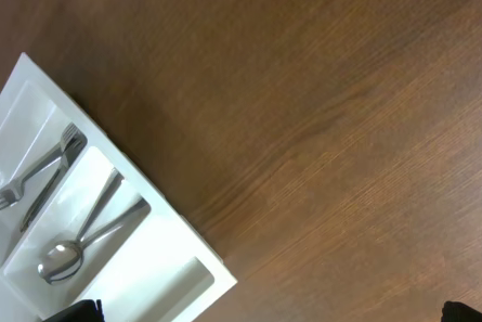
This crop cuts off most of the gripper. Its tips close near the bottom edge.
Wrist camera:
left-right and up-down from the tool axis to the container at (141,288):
7 in left, 9 in down
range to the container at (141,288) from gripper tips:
16 in
